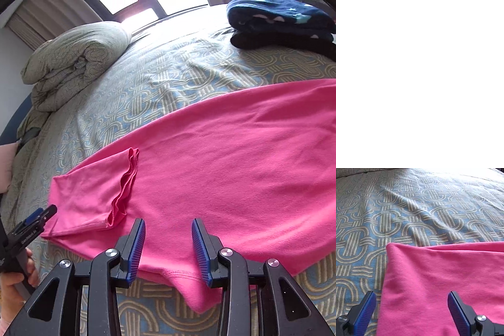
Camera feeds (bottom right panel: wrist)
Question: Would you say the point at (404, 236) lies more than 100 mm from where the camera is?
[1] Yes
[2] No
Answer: [1] Yes

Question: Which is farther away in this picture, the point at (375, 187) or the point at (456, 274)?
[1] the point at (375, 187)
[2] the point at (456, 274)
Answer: [1] the point at (375, 187)

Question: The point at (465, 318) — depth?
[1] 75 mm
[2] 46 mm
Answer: [1] 75 mm

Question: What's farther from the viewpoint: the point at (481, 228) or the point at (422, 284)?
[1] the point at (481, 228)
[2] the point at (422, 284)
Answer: [1] the point at (481, 228)

